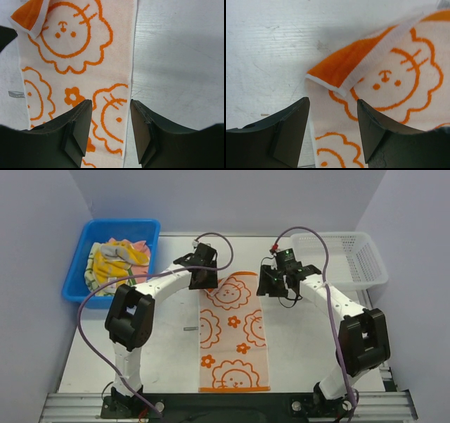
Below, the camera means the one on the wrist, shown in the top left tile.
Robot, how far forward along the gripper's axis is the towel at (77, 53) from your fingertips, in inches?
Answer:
Approx. 4.9 inches.
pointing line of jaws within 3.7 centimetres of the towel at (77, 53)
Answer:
Nope.
